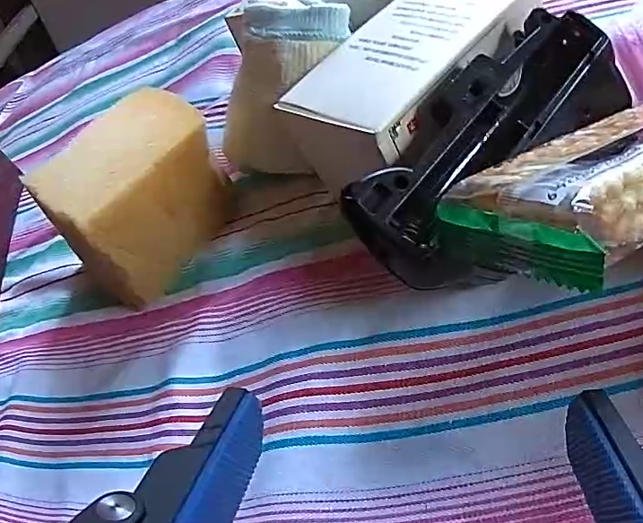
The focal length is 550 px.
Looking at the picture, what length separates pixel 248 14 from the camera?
0.21 metres

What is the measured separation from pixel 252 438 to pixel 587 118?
13.6 cm

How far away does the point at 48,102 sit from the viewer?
1.417ft

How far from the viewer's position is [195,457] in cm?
9.5

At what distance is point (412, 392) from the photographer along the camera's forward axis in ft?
0.50

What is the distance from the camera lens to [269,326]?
19.0 centimetres

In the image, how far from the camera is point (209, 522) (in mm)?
88

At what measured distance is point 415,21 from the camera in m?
0.18

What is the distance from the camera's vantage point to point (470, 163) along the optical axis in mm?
147

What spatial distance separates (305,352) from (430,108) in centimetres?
8.5

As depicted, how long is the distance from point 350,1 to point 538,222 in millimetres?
151

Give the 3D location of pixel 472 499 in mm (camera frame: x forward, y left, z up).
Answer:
(128, -37, -61)

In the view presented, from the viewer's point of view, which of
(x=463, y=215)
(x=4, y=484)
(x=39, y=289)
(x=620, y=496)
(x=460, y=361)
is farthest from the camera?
(x=39, y=289)

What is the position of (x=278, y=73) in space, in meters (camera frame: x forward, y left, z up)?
(0.195, 0.017, 0.069)

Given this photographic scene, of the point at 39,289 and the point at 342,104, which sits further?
the point at 39,289

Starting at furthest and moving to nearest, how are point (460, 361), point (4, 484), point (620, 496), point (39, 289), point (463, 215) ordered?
point (39, 289) > point (4, 484) > point (460, 361) > point (463, 215) > point (620, 496)

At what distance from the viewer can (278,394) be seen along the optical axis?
17.1 cm

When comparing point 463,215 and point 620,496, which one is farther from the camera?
point 463,215

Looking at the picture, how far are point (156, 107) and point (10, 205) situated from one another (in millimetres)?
190

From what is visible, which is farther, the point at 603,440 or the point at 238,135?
the point at 238,135

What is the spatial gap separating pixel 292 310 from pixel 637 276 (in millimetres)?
113

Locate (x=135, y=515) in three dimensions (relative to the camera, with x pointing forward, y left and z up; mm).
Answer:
(77, 31, -39)

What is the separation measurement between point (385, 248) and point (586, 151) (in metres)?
0.06
